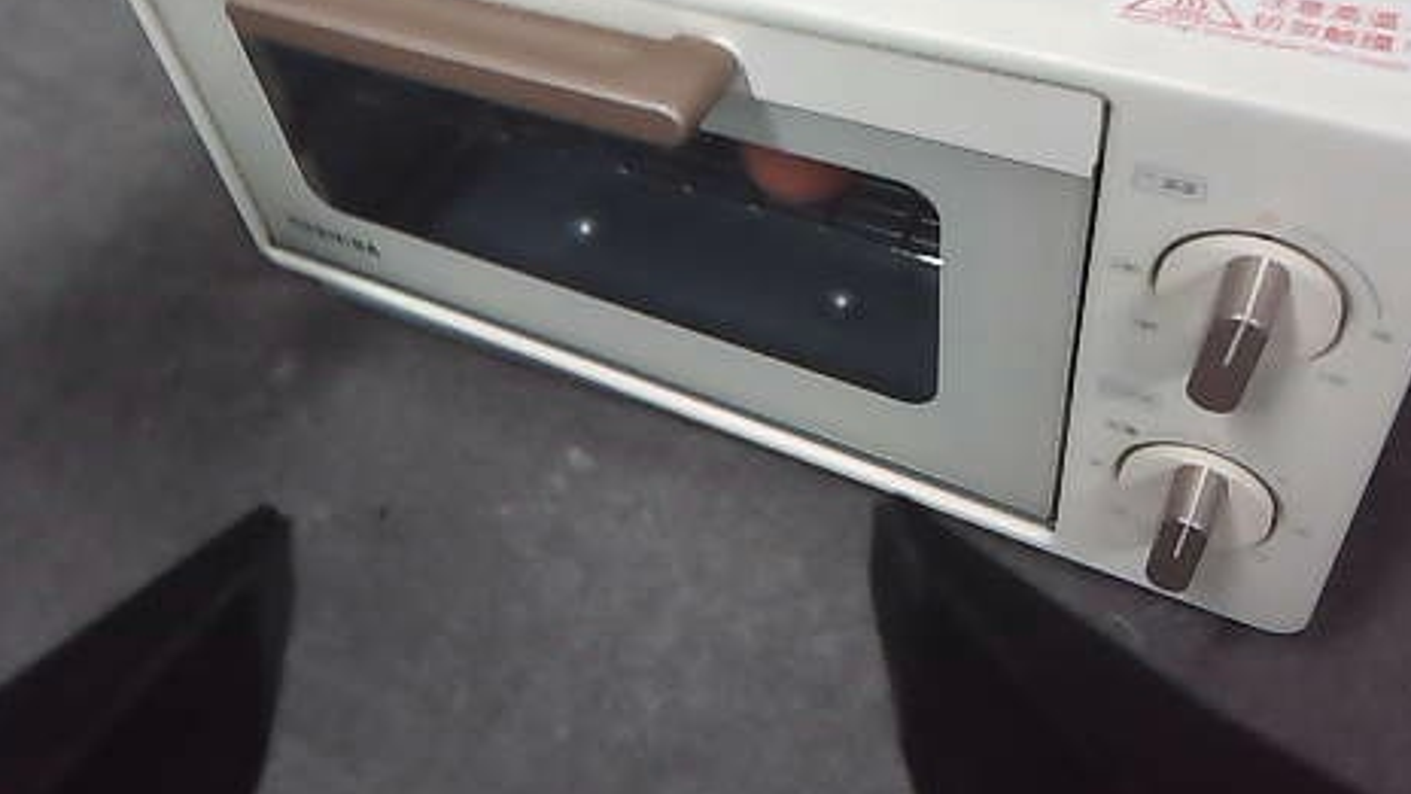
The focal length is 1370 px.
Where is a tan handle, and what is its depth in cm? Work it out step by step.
Position in the image: (573, 71)
Opposite edges: (468, 93), (488, 4)
Size in pixels = √((488 − 468)² + (93 − 4)²) = 91 px
True size ≈ 2.3 cm
Depth = focal length × true size / size in pixels = 1370 × 2.3 / 91 = 34.6 cm
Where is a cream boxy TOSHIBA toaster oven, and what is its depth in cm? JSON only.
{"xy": [919, 31], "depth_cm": 28.4}
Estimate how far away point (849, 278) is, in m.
0.46
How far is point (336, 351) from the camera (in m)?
0.52
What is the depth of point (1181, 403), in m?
0.31
